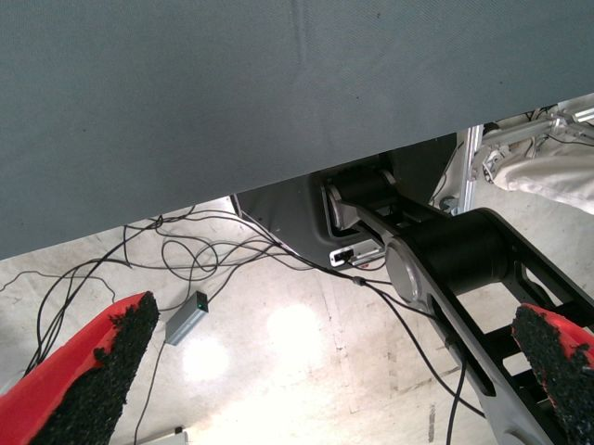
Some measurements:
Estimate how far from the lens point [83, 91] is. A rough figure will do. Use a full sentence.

The camera is separated from point [83, 91] by 17 cm.

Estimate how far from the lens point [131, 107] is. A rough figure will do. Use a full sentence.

The camera is separated from point [131, 107] by 18 cm.

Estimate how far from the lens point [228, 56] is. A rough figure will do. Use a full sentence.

The camera is separated from point [228, 56] by 18 cm.

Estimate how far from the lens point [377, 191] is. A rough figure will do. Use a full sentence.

The camera is separated from point [377, 191] by 87 cm.

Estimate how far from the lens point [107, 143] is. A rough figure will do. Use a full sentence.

The camera is separated from point [107, 143] by 19 cm.

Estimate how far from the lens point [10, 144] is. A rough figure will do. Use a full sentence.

The camera is separated from point [10, 144] by 17 cm.

